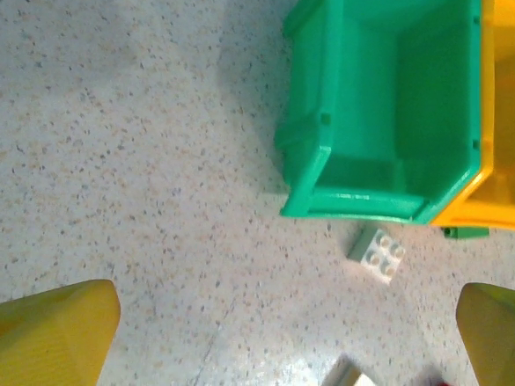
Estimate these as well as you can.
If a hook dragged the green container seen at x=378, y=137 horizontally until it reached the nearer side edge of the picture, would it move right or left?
Right.
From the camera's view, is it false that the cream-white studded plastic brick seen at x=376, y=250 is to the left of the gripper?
Yes.
